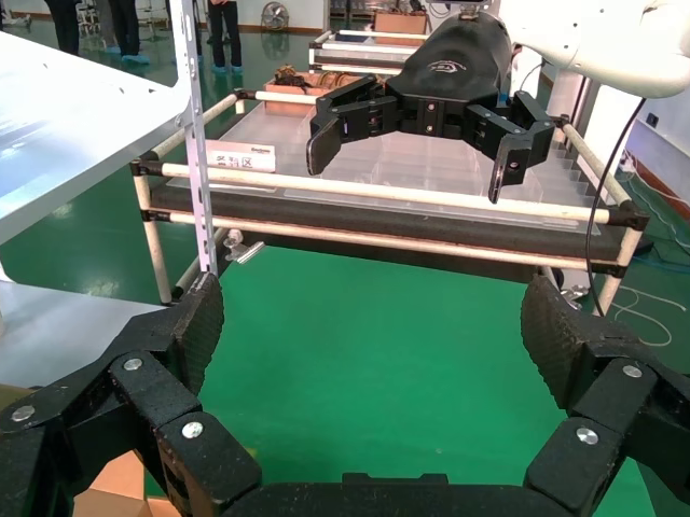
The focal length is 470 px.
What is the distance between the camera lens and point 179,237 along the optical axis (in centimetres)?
229.1

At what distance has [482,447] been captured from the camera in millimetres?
528

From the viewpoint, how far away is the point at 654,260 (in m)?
2.441

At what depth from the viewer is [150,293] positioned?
200.1cm

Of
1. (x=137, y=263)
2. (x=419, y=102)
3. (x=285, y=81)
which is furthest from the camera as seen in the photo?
(x=137, y=263)

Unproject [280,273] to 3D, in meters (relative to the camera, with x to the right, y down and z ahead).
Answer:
(-0.107, 0.024, 0.785)

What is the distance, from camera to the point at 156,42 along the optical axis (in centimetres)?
452.9

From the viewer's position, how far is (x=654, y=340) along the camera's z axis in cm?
192.0

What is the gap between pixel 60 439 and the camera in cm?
9.2

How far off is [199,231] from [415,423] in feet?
1.474

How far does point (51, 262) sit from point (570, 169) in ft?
7.091

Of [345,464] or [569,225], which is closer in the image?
[345,464]

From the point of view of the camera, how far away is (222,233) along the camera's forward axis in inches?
43.49

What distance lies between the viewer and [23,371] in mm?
761

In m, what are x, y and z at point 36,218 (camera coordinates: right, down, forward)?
(-0.264, -0.034, 0.400)

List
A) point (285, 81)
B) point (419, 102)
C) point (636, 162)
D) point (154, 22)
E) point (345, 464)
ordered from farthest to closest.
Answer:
1. point (154, 22)
2. point (636, 162)
3. point (285, 81)
4. point (345, 464)
5. point (419, 102)

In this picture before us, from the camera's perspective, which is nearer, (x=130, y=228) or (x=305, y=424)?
(x=305, y=424)

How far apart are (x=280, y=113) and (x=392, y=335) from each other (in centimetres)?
104.6

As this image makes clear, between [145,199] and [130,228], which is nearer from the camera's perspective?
[145,199]

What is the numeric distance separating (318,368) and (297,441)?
0.112 m

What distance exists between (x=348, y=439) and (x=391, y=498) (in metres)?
0.487

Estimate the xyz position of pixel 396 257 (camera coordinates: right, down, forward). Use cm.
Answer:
(11.4, -0.1, 104.8)

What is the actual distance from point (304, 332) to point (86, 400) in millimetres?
576
